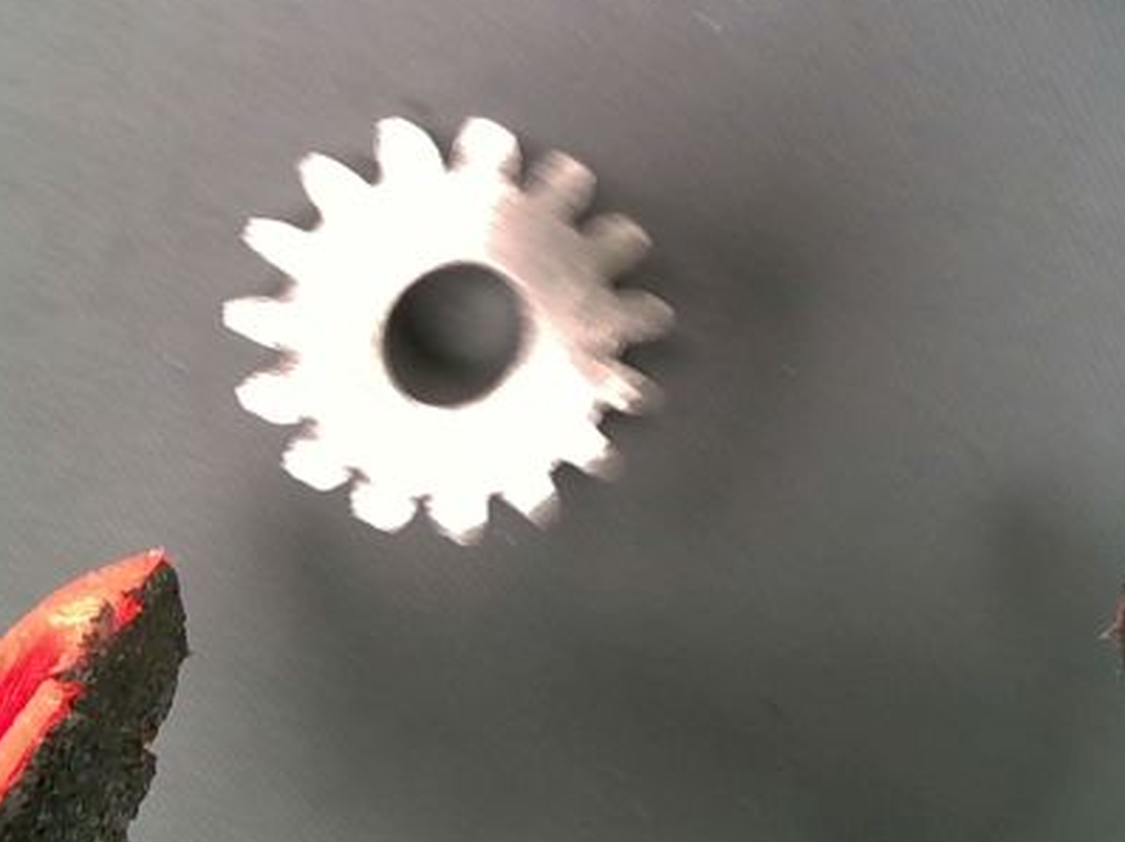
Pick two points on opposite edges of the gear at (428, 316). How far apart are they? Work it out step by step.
True size ≈ 3.9 cm
Edge pixels: (255, 217), (601, 416)
Apparent size = sqrt((601 - 255)^2 + (416 - 217)^2) = 399 px
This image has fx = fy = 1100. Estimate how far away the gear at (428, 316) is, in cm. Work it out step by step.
Depth = focal length * true size / apparent size = 1100 * 3.9 / 399 = 10.8 cm
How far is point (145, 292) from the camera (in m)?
0.13
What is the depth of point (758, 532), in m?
0.14
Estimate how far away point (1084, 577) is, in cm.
14.3
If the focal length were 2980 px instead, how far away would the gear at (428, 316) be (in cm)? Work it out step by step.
Depth = focal length * true size / apparent size = 2980 * 3.9 / 399 = 29.1 cm
